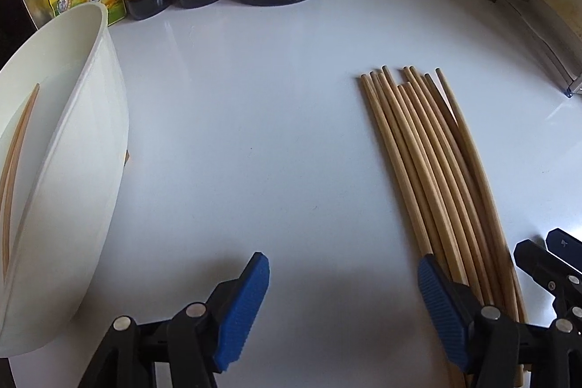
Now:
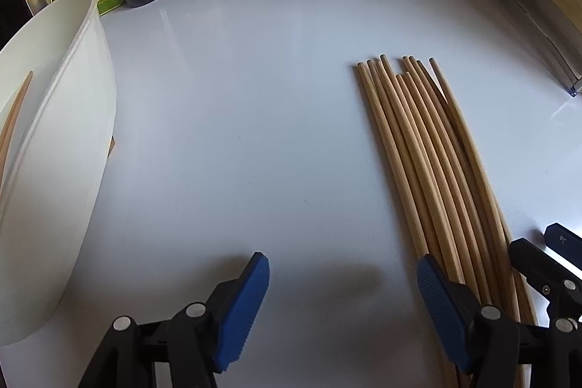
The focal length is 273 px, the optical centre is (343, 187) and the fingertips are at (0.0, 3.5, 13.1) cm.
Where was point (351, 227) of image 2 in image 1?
[357, 230]
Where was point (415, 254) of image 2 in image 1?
[419, 254]
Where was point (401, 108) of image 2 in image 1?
[403, 117]
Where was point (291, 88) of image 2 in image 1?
[297, 100]
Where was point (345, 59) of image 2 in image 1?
[348, 71]
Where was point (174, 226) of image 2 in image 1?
[188, 233]
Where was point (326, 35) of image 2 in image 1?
[329, 47]
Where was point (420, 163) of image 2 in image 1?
[421, 168]
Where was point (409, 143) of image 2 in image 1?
[412, 149]
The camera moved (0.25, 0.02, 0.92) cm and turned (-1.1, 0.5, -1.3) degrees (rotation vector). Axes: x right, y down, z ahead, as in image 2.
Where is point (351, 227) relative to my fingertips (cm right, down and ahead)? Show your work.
Match in image 1: (357, 230)
Lens distortion: small
Corrected for the turn = (357, 230) rotated by (1.1, -0.5, 1.3) degrees = (354, 225)
Parallax in x = 354 − 351 = 3 px, too small to triangulate
Depth by eye ≈ 13.7 cm
Right of the camera = (x − centre x) × depth / focal length = (351 − 343) × 13.7 / 273 = 0.4 cm
Down from the camera = (y − centre y) × depth / focal length = (227 − 187) × 13.7 / 273 = 2.0 cm
Offset = (right, down, depth) − fingertips = (0.4, 2.0, 13.7) − (0.0, 3.5, 13.1) = (0.4, -1.5, 0.6) cm
Would the fingertips close on that exact spot? maybe
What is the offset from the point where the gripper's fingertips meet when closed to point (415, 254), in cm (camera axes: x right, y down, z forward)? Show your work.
Match in image 1: (419, 254)
Lens distortion: small
Corrected for the turn = (419, 254) rotated by (1.1, -0.5, 1.3) degrees = (415, 250)
Parallax in y = 250 − 254 = -4 px, too small to triangulate
Depth by eye ≈ 13.6 cm
Right of the camera ≈ 3.7 cm
Down from the camera ≈ 3.5 cm
Offset = (right, down, depth) − fingertips = (3.7, 3.5, 13.6) − (0.0, 3.5, 13.1) = (3.7, 0.0, 0.5) cm
Would the fingertips close on that exact spot? maybe
